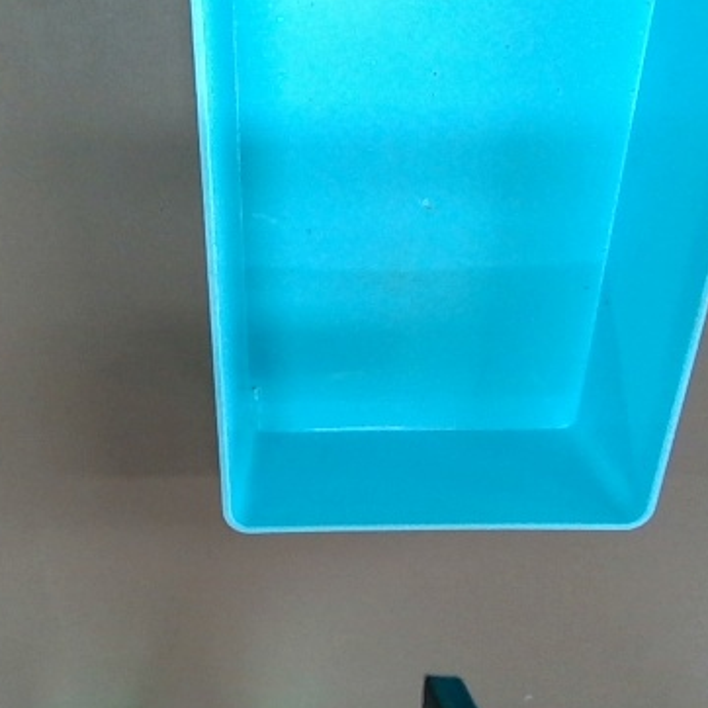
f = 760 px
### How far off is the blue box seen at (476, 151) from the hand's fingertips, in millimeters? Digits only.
360

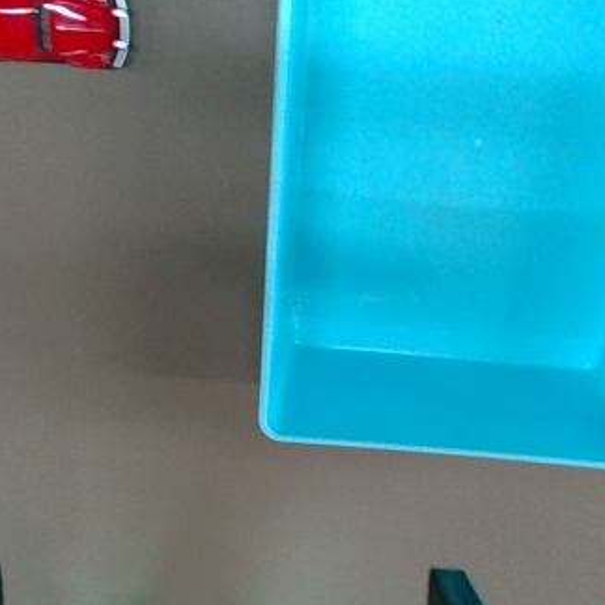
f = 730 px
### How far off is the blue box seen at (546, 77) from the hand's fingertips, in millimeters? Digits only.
368

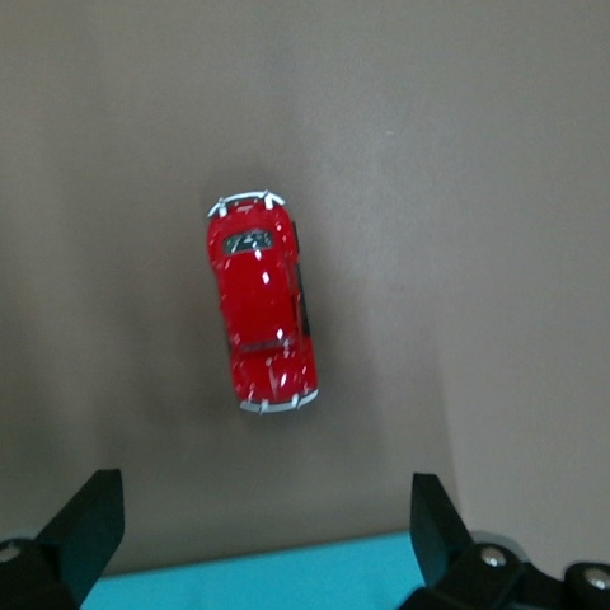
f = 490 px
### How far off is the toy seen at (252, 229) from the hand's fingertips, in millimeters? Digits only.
123

